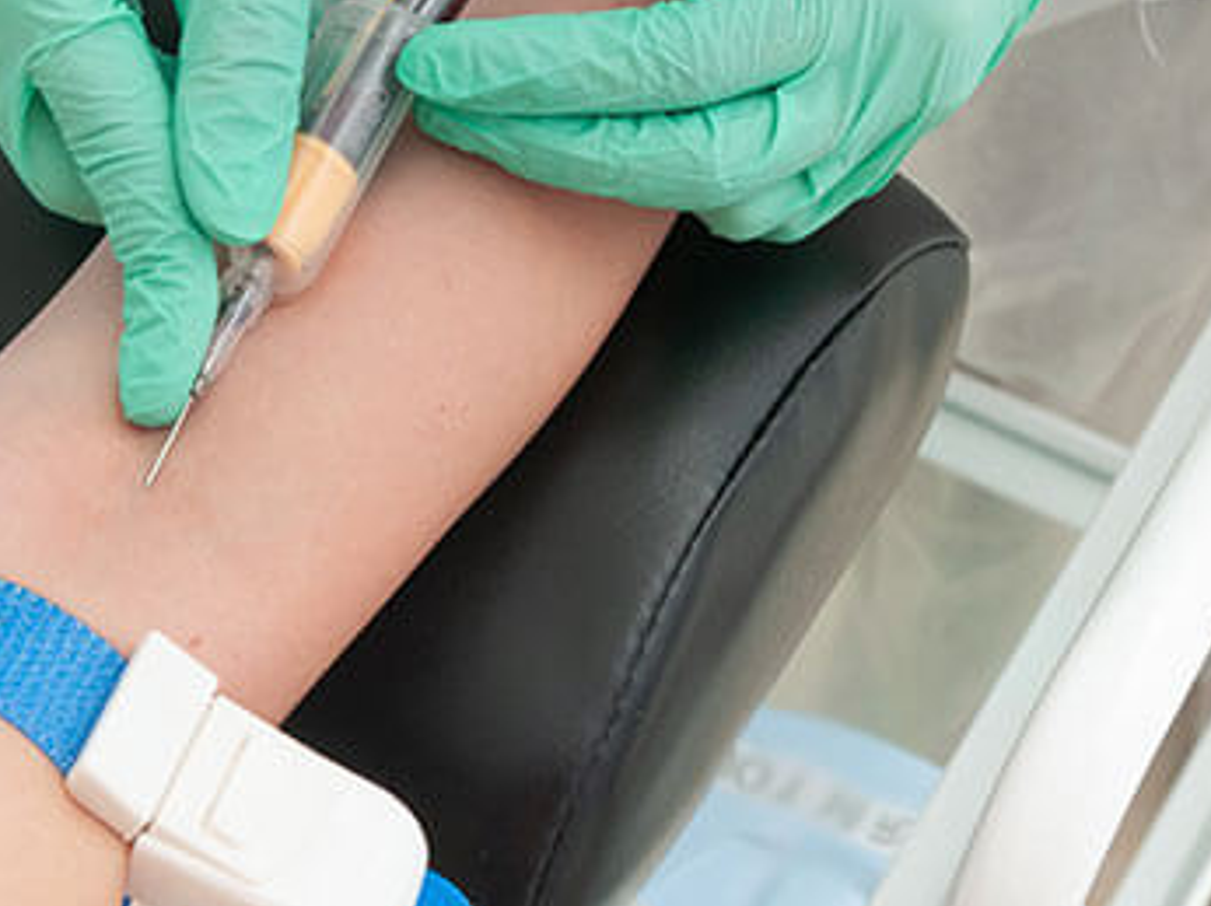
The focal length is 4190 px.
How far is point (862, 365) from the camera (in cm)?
83.7
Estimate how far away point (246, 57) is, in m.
0.821
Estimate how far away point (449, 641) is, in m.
0.800
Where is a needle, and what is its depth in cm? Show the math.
Position in the image: (222, 334)
Opposite edges: (145, 491), (264, 250)
Span in the image = sqrt((264 - 145)**2 + (491 - 250)**2) = 269 px
True span ~ 5.2 cm
Distance = focal length * true span / span in the image = 4190 * 5.2 / 269 = 81.0 cm
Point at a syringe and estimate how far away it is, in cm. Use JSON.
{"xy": [372, 82], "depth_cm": 83.0}
